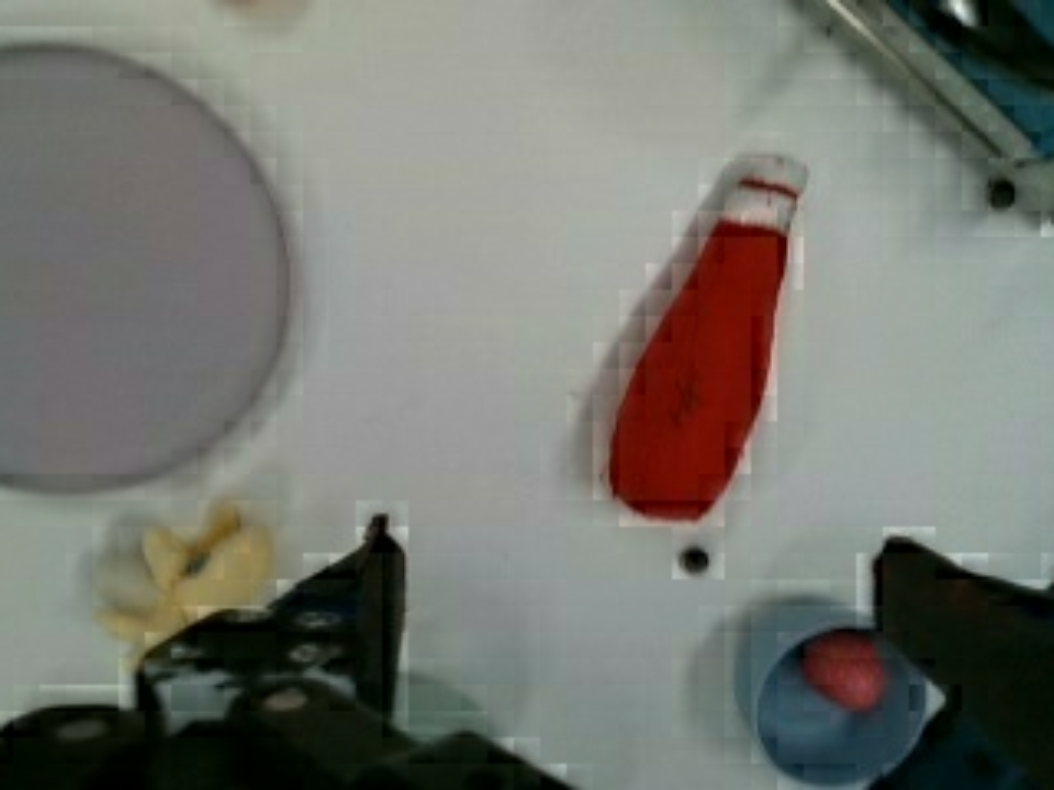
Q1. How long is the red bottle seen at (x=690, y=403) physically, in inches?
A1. It comes to about 7.9 in.

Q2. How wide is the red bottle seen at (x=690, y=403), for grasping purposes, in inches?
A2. Around 2.1 in, I'd say.

